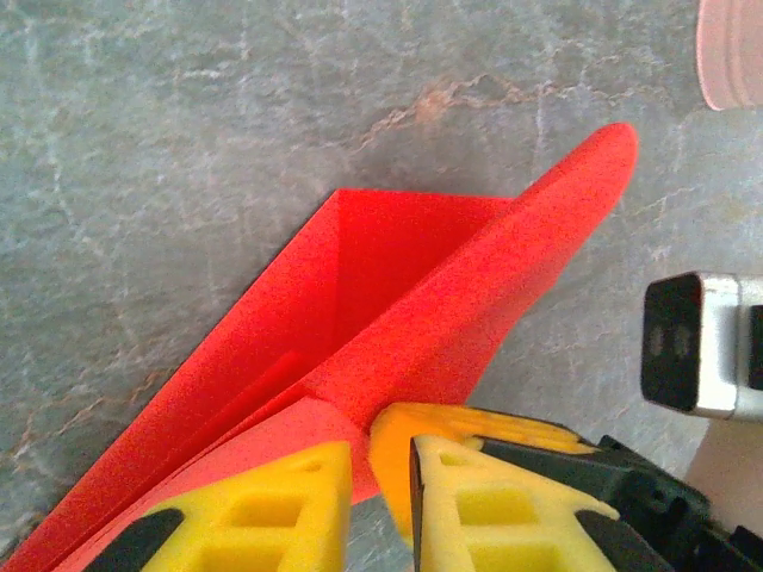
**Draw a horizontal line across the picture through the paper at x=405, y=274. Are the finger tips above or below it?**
below

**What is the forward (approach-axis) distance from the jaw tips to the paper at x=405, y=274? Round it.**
0.07 m

